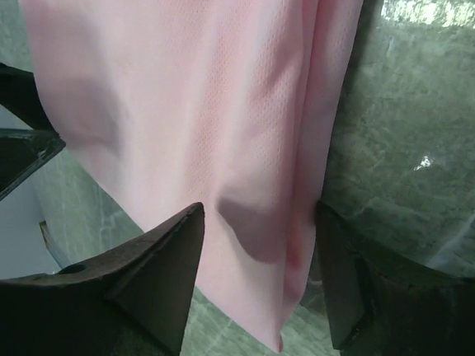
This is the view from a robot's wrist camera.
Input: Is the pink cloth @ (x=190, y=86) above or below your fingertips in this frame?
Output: Above.
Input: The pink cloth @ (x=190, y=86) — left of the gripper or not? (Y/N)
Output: Y.
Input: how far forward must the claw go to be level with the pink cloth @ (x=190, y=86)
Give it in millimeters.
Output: 46 millimeters.
